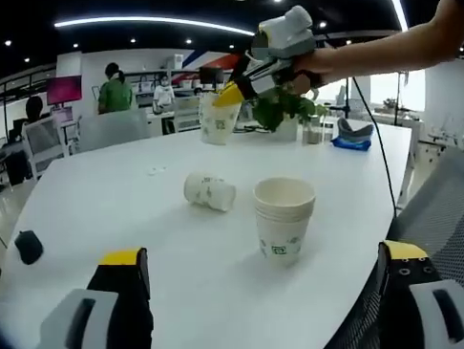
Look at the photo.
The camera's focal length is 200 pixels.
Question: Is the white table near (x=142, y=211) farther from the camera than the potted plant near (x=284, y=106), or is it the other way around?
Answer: the potted plant

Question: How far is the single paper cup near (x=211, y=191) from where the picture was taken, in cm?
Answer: roughly 35.7cm

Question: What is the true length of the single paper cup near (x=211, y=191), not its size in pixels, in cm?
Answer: roughly 10.3cm

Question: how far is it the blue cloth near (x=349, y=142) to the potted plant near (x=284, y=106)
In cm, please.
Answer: roughly 32.7cm

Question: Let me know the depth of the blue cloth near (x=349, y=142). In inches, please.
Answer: roughly 31.8in

